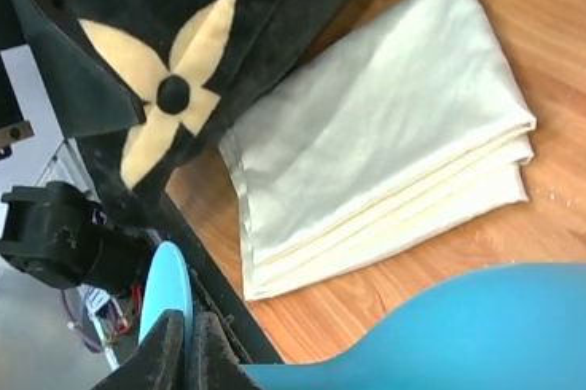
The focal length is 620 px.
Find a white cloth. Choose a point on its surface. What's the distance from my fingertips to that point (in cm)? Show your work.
Where the fingertips would meet: at (189, 327), depth ≈ 14.9 cm
White cloth: at (392, 139), depth ≈ 45.1 cm
Ahead = object depth − fingertip depth = 45.1 − 14.9 = 30.2 cm
Right of the fingertips ≈ 13.5 cm
Down from the fingertips ≈ -9.7 cm
Distance = √(ahead² + right² + down²) = √(30.2² + 13.5² + (-9.7)²) = 34.5 cm
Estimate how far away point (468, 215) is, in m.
0.394
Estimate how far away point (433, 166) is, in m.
0.408
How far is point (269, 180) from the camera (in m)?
0.522
